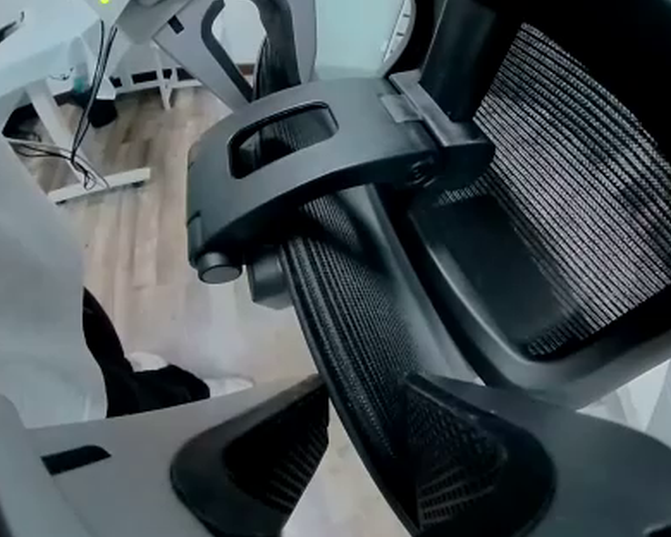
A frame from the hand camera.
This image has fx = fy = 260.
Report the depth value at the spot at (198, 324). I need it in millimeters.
877 mm.
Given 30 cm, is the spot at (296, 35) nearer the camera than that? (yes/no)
yes
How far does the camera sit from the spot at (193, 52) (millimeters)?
About 123 mm from the camera.
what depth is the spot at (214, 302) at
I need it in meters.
Close to 0.920 m.
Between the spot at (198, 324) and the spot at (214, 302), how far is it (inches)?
That's roughly 3.8 in.
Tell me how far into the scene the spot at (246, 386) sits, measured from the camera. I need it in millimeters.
Around 788 mm.
